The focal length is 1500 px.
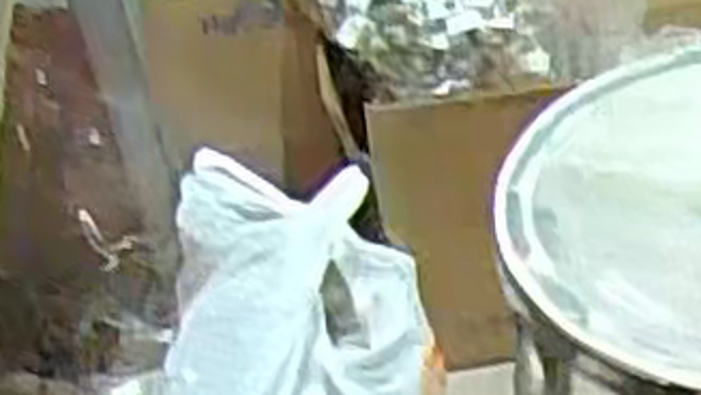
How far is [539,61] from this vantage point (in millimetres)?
1264

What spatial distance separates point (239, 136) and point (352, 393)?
0.368m

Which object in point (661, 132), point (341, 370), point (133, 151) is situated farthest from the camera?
point (133, 151)

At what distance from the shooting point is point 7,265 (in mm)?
1360

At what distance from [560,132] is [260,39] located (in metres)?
0.585

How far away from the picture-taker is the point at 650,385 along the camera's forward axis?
680 mm

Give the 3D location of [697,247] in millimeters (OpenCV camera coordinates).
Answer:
(175, 26, 749)

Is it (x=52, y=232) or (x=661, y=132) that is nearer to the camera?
(x=661, y=132)

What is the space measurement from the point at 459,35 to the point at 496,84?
0.168ft

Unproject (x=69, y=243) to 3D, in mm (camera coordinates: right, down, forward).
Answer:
(-246, 40, 1359)

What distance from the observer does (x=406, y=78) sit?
117.0cm

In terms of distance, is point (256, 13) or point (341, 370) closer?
point (341, 370)

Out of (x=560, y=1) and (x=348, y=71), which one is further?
(x=560, y=1)

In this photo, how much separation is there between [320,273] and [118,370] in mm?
322

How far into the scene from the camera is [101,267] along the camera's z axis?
1368mm

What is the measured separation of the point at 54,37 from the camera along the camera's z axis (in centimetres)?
125.2

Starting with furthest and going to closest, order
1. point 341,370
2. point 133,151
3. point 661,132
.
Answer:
1. point 133,151
2. point 341,370
3. point 661,132

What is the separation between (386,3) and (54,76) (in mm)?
291

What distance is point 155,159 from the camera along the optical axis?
4.316ft

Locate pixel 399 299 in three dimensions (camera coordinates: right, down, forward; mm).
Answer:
(38, 79, 1163)

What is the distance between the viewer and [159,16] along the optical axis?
1360mm

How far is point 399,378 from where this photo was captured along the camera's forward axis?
114.3 cm

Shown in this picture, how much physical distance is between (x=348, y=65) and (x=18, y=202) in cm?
34.7
